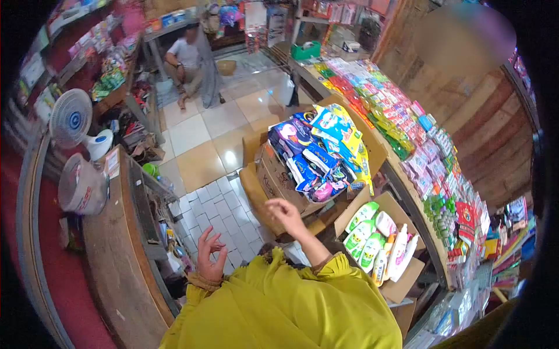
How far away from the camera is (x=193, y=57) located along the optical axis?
1448mm

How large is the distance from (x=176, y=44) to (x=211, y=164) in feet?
4.940

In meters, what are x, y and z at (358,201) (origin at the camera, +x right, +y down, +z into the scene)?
(0.366, 0.115, 0.690)

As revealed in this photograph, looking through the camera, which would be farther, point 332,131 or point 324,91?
point 324,91

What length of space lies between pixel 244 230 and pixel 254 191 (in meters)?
0.482

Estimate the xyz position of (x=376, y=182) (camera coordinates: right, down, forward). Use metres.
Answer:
(0.894, 0.071, 1.347)

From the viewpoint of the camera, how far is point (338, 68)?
2.946 feet

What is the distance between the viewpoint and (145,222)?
633mm

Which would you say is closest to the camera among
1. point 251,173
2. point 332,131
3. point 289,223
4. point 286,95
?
point 289,223

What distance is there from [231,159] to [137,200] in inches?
76.84

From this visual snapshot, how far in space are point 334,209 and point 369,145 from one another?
352 millimetres

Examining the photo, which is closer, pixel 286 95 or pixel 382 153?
pixel 382 153

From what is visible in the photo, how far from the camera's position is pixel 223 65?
1.721m

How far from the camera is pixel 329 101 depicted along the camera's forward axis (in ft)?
2.680

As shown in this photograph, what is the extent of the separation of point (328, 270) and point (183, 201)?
1.323m

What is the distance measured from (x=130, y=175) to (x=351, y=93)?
121.7 centimetres

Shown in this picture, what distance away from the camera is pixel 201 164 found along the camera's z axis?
1.490m

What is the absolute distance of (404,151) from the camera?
717mm

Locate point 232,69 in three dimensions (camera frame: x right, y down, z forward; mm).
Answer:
(-471, -1252, 1827)

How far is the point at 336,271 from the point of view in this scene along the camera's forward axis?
36.7cm

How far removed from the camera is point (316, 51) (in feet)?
2.925

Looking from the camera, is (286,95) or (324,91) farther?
(286,95)

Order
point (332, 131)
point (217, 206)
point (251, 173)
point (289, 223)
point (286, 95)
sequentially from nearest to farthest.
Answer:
point (289, 223) < point (332, 131) < point (251, 173) < point (286, 95) < point (217, 206)
